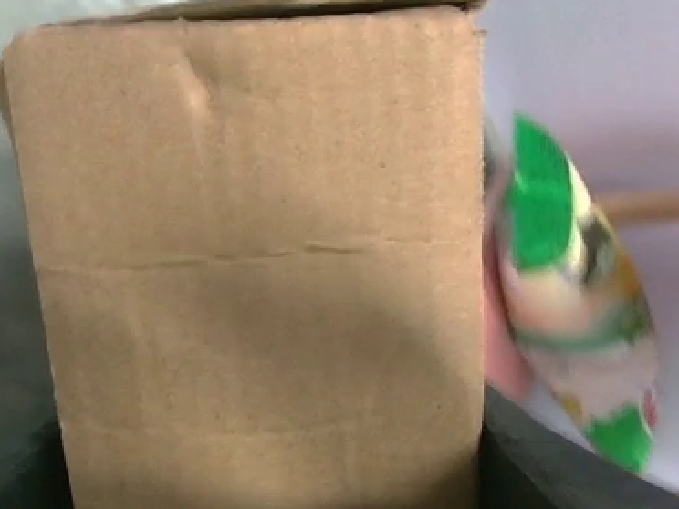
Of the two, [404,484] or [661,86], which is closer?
[404,484]

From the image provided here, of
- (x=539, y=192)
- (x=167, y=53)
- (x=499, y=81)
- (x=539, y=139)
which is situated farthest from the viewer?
(x=499, y=81)

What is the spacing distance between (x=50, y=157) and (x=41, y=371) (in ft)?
0.554

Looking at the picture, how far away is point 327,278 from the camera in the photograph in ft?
0.297

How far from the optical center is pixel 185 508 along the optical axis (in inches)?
3.71

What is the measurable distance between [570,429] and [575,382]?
0.160 metres

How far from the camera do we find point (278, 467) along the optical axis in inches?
3.72

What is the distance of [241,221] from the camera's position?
3.45 inches

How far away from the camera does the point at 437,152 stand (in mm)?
89

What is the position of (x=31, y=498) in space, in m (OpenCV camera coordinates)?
(-0.039, 0.031, 0.088)

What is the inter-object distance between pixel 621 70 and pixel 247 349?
22.74 inches

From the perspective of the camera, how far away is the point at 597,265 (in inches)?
20.06

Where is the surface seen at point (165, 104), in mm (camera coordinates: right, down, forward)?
(-20, -17, 84)

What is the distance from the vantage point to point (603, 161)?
694 mm

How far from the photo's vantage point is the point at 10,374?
0.727ft

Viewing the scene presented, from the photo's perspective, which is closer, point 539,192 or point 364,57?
point 364,57

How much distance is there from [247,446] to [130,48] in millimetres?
52

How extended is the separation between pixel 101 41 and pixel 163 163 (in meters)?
0.015

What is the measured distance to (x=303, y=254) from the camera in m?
0.089

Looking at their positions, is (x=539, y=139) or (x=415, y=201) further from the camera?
(x=539, y=139)

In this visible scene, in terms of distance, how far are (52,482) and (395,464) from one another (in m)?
0.047

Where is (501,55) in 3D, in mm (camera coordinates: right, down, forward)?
(132, -163, 603)

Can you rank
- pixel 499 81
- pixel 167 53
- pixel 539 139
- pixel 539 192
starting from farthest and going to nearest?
pixel 499 81
pixel 539 139
pixel 539 192
pixel 167 53
